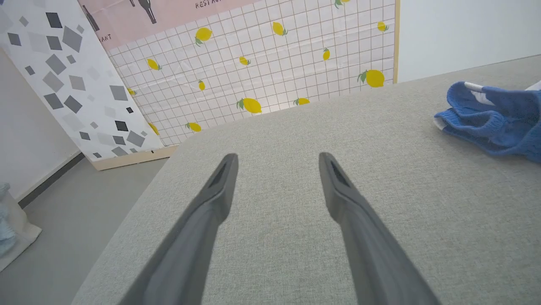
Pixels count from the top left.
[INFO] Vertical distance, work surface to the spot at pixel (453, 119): 0.031 m
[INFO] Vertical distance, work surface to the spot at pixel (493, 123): 0.046 m
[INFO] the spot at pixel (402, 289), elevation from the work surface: 0.144 m
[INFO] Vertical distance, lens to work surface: 0.213 m
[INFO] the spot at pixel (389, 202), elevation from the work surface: 0.000 m
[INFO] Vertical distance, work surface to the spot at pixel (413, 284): 0.144 m
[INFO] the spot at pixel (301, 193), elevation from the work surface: 0.000 m
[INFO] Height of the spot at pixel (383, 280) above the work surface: 0.144 m
